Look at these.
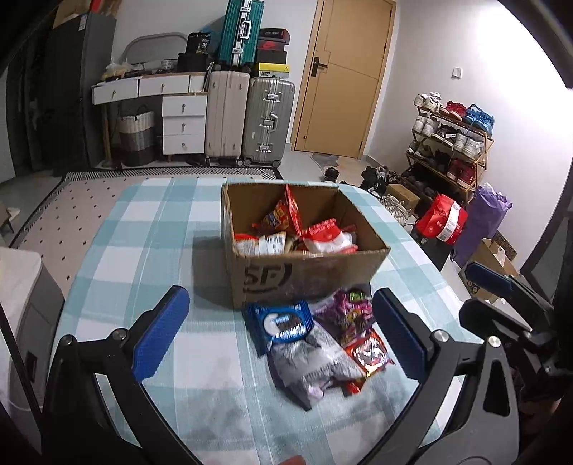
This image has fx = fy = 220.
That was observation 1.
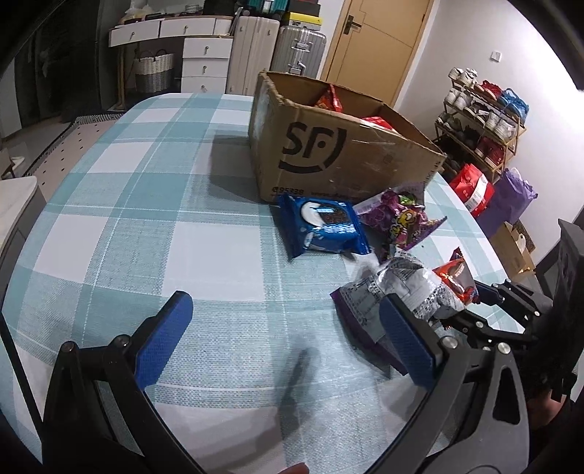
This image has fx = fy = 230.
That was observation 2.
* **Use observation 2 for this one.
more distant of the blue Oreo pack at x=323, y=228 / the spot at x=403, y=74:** the spot at x=403, y=74
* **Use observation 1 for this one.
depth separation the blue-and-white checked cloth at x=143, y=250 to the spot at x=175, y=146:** 4 feet
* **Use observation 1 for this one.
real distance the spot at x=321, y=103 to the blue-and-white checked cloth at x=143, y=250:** 7 feet
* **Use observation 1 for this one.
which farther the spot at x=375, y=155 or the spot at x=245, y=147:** the spot at x=375, y=155
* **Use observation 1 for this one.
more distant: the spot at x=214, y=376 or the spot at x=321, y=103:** the spot at x=321, y=103
